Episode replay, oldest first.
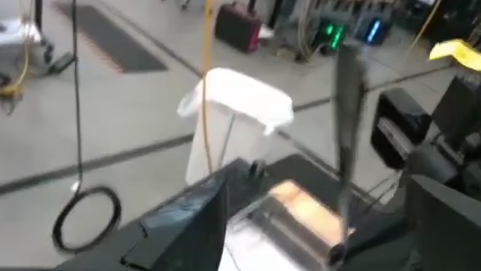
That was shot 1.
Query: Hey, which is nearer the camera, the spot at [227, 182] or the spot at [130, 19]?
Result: The spot at [227, 182]
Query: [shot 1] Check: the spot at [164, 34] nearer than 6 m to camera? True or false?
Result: True
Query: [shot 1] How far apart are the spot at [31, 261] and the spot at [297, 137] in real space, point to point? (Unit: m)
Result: 1.93 m
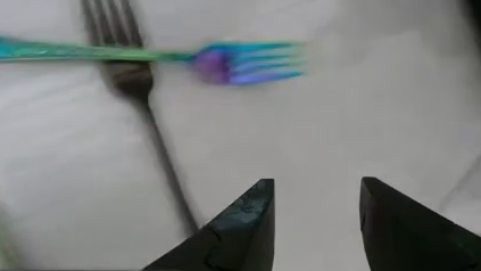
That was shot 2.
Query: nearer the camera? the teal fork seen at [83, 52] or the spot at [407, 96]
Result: The teal fork seen at [83, 52]
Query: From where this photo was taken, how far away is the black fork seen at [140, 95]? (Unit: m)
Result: 0.21 m
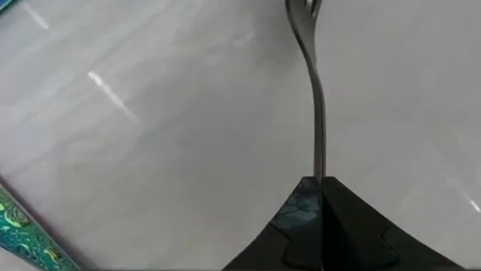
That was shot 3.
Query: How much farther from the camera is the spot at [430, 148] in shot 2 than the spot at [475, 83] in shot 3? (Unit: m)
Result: 0.14 m
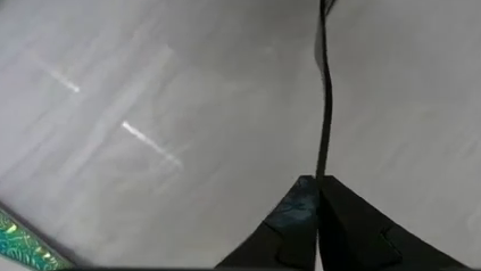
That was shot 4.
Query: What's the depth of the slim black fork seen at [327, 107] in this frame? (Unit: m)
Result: 0.16 m
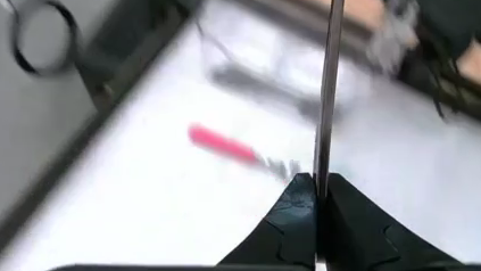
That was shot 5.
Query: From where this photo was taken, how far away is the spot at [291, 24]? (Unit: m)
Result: 0.62 m
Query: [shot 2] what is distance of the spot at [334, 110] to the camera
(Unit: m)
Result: 0.27 m
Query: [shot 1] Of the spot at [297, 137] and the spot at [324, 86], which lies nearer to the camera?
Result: The spot at [297, 137]
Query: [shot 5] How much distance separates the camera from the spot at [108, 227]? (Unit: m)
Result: 0.45 m
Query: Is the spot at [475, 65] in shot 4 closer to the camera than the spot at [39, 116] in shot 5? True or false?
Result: True
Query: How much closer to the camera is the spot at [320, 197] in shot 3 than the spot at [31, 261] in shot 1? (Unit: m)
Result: 1.38 m
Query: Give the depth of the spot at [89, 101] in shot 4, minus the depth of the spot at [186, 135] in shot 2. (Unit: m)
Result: -0.06 m
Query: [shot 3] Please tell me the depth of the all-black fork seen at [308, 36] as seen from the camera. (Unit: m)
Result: 0.15 m
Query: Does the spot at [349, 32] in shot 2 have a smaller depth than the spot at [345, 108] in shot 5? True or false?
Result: True
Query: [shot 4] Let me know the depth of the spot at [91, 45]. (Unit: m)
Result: 0.15 m
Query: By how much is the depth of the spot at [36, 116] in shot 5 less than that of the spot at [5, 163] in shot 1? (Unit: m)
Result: 0.45 m
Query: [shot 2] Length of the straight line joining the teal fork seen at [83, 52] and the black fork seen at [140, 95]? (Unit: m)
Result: 0.03 m
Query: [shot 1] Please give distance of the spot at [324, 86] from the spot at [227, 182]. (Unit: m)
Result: 3.00 m
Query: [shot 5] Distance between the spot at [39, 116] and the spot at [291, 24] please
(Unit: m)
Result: 1.14 m
